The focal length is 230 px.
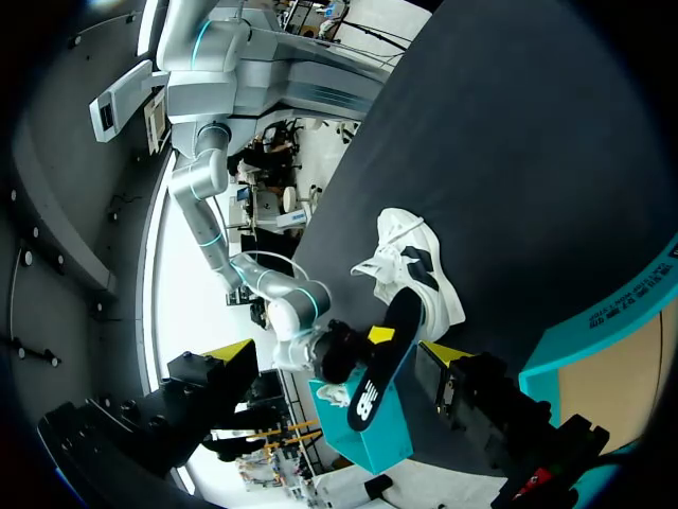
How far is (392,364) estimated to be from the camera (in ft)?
0.94

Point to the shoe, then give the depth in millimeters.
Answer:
[418,266], 371 millimeters

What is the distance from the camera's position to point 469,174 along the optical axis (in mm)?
318

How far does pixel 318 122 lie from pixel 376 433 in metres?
2.24

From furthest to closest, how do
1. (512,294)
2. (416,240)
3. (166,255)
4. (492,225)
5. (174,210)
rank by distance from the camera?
(174,210)
(166,255)
(416,240)
(492,225)
(512,294)

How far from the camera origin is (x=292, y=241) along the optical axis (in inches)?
103.28

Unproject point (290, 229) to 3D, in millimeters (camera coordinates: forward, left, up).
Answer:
(3540, 743, 490)

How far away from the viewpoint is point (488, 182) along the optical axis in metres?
0.29

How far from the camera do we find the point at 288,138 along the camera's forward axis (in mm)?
3467

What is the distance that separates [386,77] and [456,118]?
0.67 metres

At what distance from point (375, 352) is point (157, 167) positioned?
15.401 ft

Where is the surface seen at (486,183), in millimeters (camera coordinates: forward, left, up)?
(292, -246, 125)

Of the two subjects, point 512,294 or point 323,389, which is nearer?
point 512,294

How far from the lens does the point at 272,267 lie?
2288mm

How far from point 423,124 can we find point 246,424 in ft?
8.79

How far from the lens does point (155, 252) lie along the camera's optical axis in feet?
9.48

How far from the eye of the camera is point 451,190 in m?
0.36
